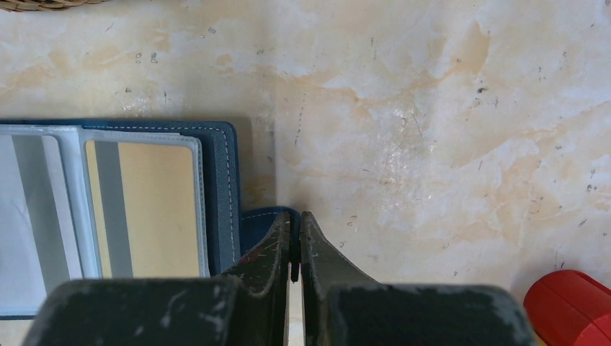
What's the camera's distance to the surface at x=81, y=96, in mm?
140mm
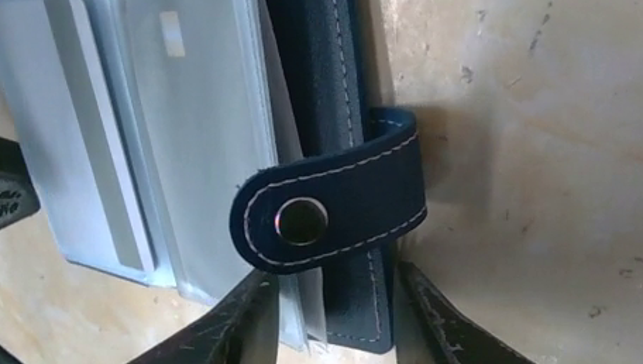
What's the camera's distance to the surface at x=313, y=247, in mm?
110mm
